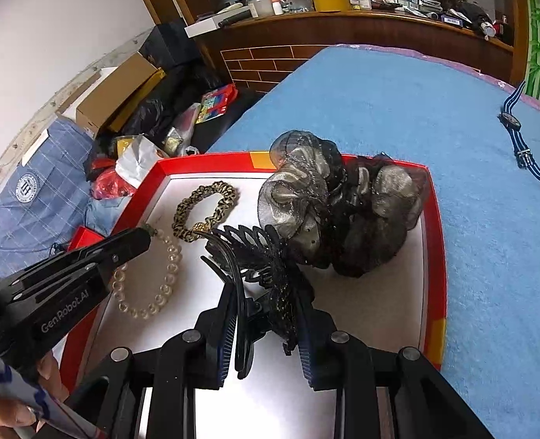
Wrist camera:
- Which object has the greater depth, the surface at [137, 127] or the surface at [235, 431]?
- The surface at [137, 127].
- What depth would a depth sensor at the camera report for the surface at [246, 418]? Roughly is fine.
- Approx. 109 millimeters.
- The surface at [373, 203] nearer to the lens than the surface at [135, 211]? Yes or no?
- Yes.
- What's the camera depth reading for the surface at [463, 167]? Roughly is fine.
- Approx. 183 millimeters.
